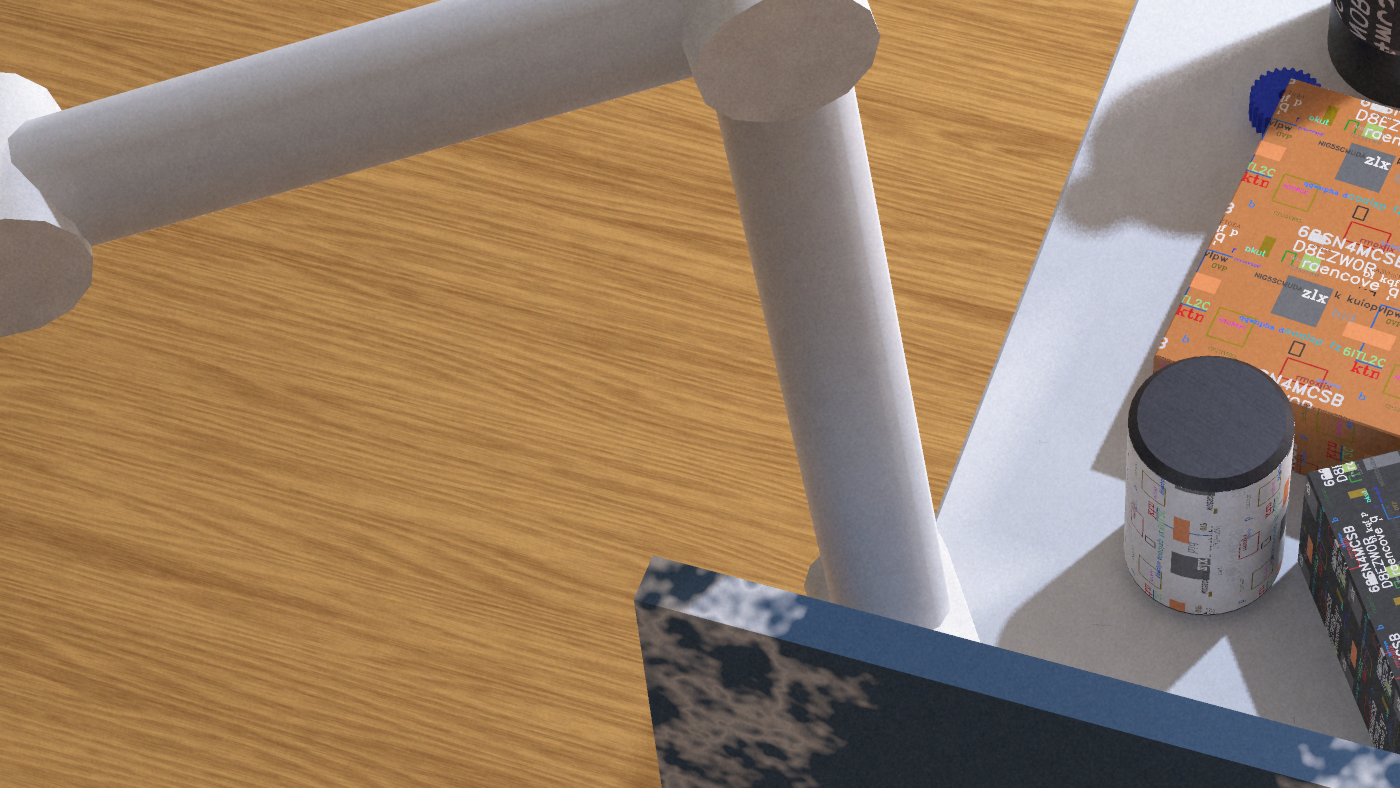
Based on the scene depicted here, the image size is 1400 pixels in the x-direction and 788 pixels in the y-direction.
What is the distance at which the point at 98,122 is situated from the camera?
4.363 ft

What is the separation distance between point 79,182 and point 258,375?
1.470 m

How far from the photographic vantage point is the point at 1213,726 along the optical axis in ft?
4.620

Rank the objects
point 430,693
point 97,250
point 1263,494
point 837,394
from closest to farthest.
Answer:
point 837,394 → point 1263,494 → point 430,693 → point 97,250

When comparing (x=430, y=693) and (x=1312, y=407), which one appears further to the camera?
(x=430, y=693)

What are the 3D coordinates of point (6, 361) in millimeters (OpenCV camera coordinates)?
(-485, -23, 2815)

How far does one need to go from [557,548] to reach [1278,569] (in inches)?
35.58

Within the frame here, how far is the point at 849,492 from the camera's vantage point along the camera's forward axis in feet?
4.946

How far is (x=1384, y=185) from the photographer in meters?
1.931

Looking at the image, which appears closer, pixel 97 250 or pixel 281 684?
pixel 281 684

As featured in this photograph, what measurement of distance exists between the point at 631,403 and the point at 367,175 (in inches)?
11.22

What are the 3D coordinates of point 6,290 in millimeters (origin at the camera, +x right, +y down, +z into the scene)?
(-231, -35, 1344)

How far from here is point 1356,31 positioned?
2.005 m

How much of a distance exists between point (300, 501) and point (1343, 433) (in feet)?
3.402

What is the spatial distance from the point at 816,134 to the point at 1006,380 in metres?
0.631

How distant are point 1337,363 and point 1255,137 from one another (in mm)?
192

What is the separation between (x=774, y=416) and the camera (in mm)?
2743

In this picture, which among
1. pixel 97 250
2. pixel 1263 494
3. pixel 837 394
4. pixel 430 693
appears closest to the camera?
pixel 837 394

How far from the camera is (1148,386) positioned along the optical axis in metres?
1.806

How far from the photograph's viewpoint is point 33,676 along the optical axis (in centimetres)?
266.1

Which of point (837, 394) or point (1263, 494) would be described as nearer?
point (837, 394)

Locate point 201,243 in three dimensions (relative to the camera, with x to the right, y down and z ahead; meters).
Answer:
(-0.355, -0.107, 2.865)

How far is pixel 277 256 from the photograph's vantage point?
2.853m
